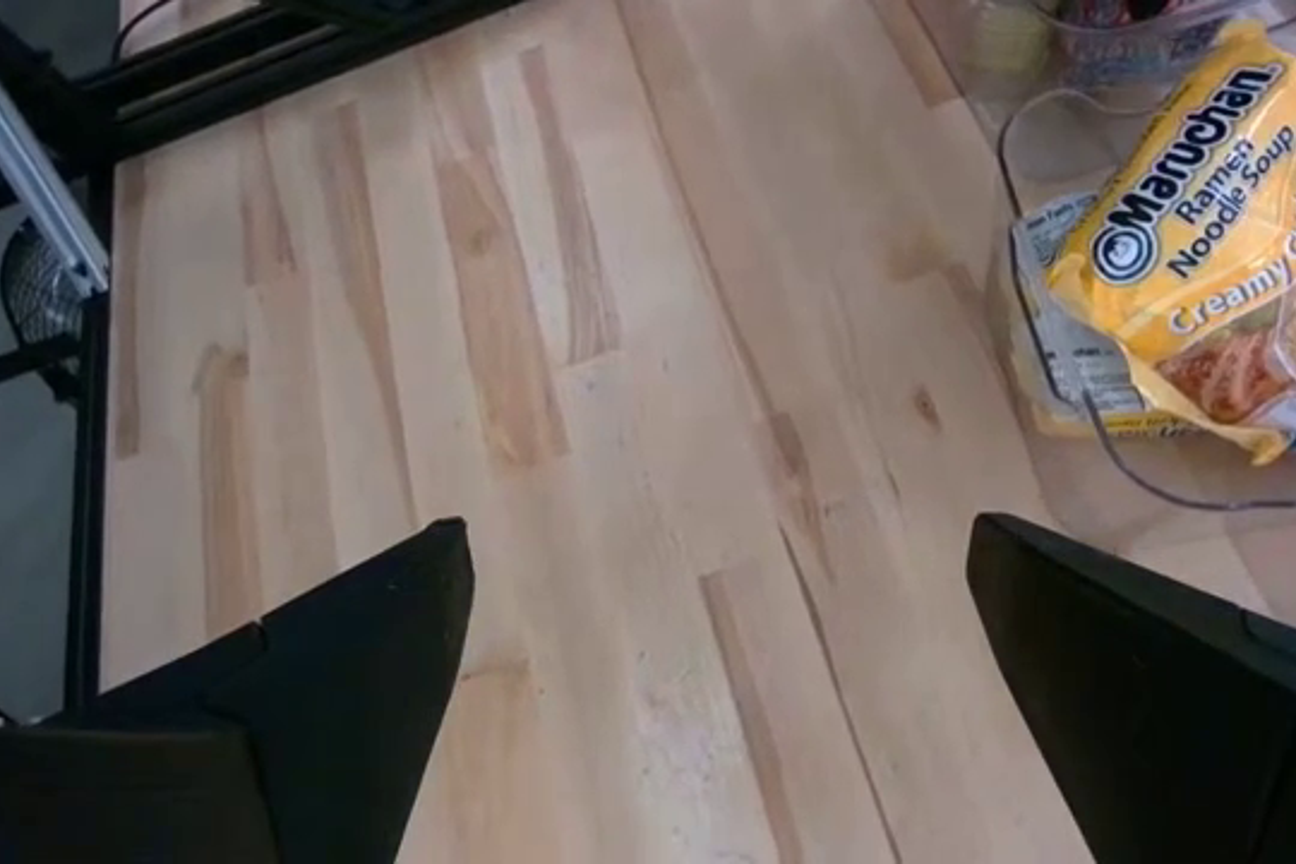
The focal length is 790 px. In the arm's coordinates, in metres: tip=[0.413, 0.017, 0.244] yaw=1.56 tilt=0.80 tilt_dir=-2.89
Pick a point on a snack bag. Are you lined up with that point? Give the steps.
Snack bag: at (1234, 265)
Going straight down, the gripper lands at: (842, 697)
Gap right in the picture ≈ 0.150 m
Gap up in the picture ≈ 0.132 m
Picture right, in the arm's axes = (cos(yaw), sin(yaw)) = (cos(1.56), sin(1.56)) = (0.011, 1.000)
Picture up, in the arm's axes = (-sin(yaw), cos(yaw)) = (-1.000, 0.011)
Move = gap right · picture right + gap up · picture up = 0.150 · (0.011, 1.000) + 0.132 · (-1.000, 0.011) = (-0.130, 0.151) m
New position = tip + move = (0.413, 0.017) + (-0.130, 0.151) = (0.283, 0.168) m
Distance to move = √((-0.130)² + 0.151²) = 0.199 m
Lined up (within 0.02 m)? 0.199 ≥ 0.02, so no
